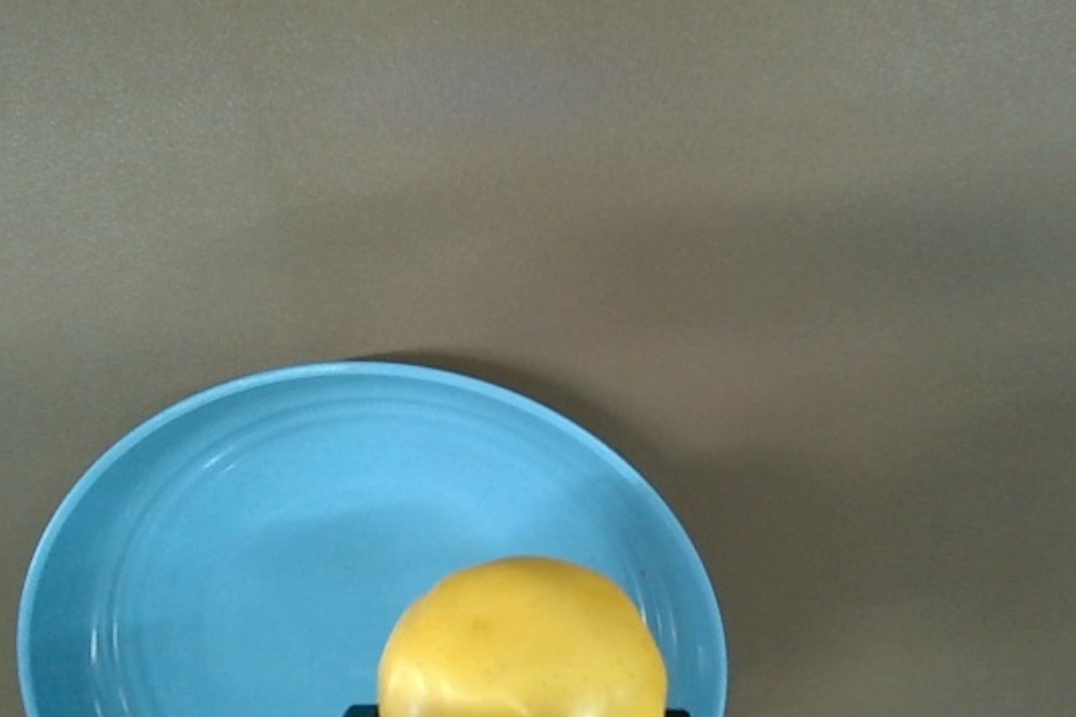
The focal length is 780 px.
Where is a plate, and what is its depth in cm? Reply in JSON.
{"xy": [227, 572], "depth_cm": 23.1}
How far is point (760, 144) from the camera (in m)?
0.201
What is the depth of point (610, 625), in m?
0.138
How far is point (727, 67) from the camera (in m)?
0.195
